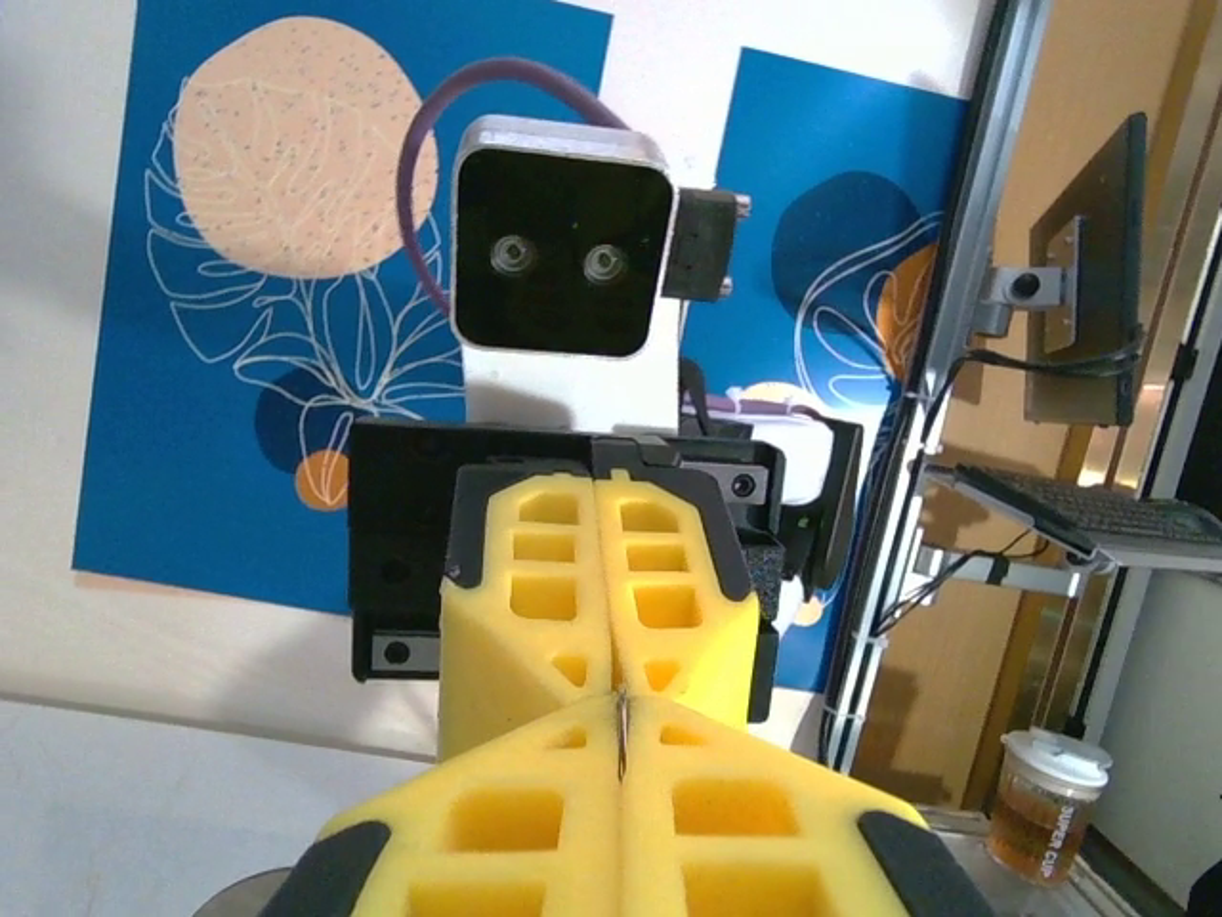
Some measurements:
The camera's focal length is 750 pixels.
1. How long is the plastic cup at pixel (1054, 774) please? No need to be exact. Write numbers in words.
One hundred forty-four millimetres
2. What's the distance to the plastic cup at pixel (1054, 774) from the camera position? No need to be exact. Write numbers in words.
Seven hundred twenty-six millimetres
